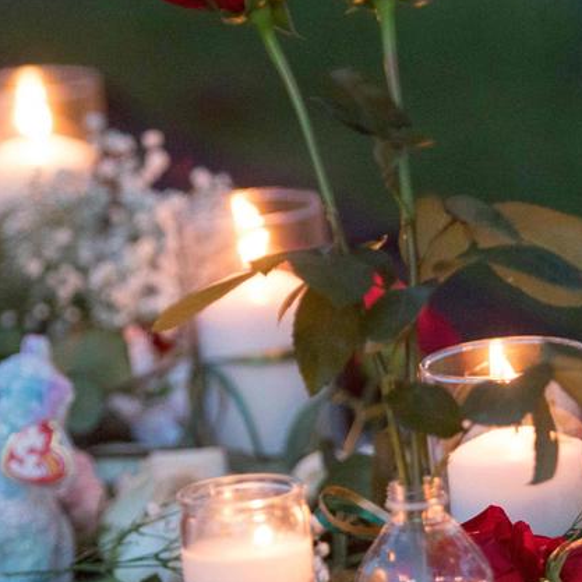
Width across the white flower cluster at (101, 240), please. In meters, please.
0.118 m
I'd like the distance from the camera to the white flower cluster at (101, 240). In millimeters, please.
1956 mm
